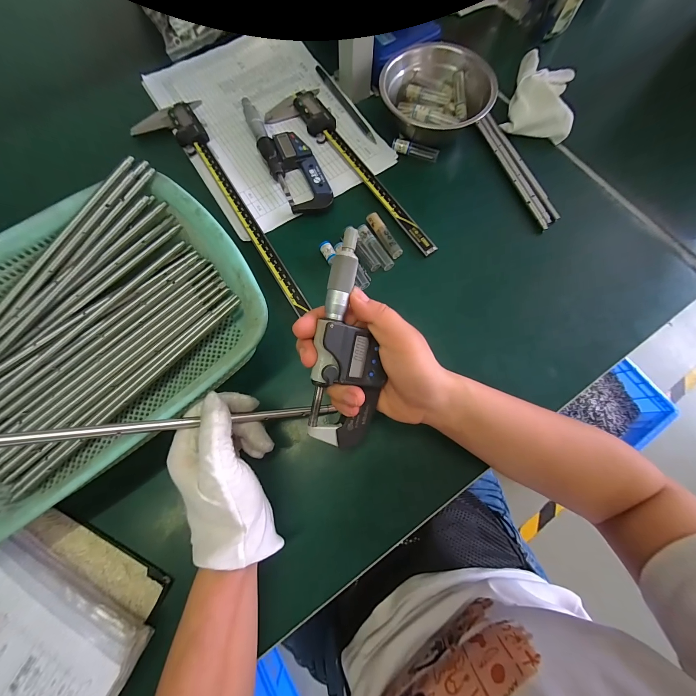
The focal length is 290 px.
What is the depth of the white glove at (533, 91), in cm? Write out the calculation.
Edge pixels: (537, 48), (510, 134)
True size across the line of sight ≈ 11.2 cm
Size in the image = √((537 - 510)² + (134 - 48)²) = 90 px
Depth = focal length · true size / size in the image = 290 · 11.2 / 90 = 36.1 cm
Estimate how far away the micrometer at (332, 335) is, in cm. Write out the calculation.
Edge pixels: (356, 229), (341, 449)
True size across the line of sight ≈ 15.8 cm
Size in the image = √((356 - 341)² + (449 - 229)²) = 221 px
Depth = focal length · true size / size in the image = 290 · 15.8 / 221 = 20.7 cm
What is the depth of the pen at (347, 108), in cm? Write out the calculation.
Edge pixels: (316, 65), (376, 142)
True size across the line of sight ≈ 12.6 cm
Size in the image = √((376 - 316)² + (142 - 65)²) = 98 px
Depth = focal length · true size / size in the image = 290 · 12.6 / 98 = 37.3 cm
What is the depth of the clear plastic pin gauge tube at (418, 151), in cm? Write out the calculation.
Edge pixels: (392, 143), (437, 157)
True size across the line of sight ≈ 5.9 cm
Size in the image = √((437 - 392)² + (157 - 143)²) = 47 px
Depth = focal length · true size / size in the image = 290 · 5.9 / 47 = 36.4 cm
